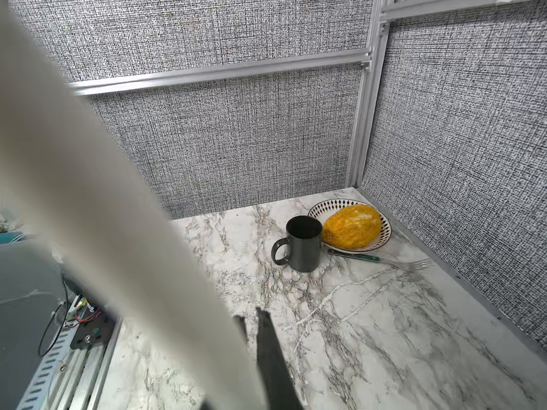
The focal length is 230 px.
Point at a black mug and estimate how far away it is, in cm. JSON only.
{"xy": [304, 227], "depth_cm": 54.9}
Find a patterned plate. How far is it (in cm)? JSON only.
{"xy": [324, 209], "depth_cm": 69.3}
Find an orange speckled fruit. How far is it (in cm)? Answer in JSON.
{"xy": [352, 228], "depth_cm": 55.1}
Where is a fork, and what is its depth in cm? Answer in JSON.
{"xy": [418, 265], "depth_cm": 52.7}
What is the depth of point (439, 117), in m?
0.534
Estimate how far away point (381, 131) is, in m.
0.724
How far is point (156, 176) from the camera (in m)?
0.737
